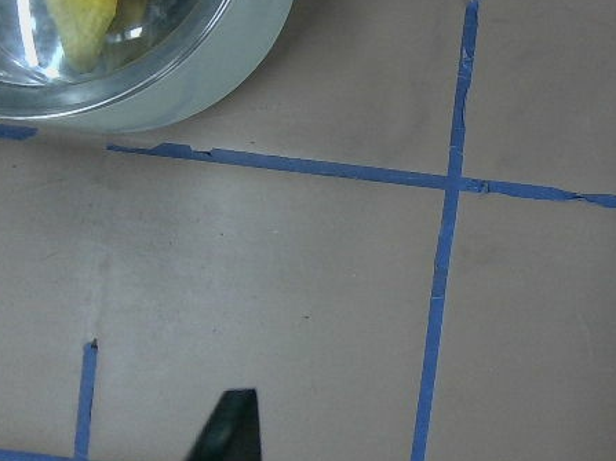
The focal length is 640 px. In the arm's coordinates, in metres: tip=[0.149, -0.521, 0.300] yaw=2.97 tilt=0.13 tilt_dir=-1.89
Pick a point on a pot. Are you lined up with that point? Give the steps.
Pot: pixel (222, 72)
Going straight down, the gripper lands at: (416, 260)
Offset right in the picture ≈ -0.113 m
Offset up in the picture ≈ 0.124 m
Picture right, in the arm's axes = (cos(yaw), sin(yaw)) = (cos(2.97), sin(2.97)) = (-0.985, 0.171)
Picture up, in the arm's axes = (-sin(yaw), cos(yaw)) = (-0.171, -0.985)
Move = offset right × picture right + offset up × picture up = -0.113 × (-0.985, 0.171) + 0.124 × (-0.171, -0.985) = (0.090, -0.141) m
Goal = tip + move = (0.149, -0.521) + (0.090, -0.141) = (0.239, -0.662) m
Length of the move = √(0.090² + (-0.141)²) = 0.167 m
Lined up (within 0.02 m)? 0.167 ≥ 0.02, so no
